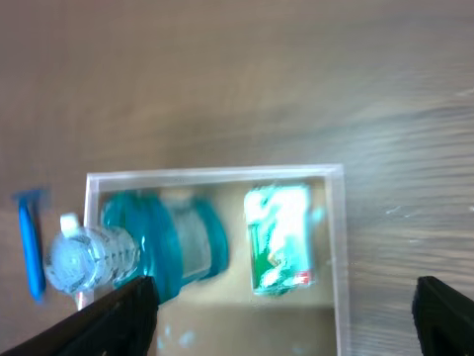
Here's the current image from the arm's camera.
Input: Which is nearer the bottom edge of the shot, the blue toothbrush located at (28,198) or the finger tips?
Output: the finger tips
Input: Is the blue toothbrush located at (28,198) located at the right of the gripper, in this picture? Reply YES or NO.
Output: NO
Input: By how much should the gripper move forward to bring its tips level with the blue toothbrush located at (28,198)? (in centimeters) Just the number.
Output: 24.7
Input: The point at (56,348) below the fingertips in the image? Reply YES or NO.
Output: YES
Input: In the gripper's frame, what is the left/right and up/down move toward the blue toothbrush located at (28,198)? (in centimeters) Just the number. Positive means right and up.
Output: (-29.1, -10.2)
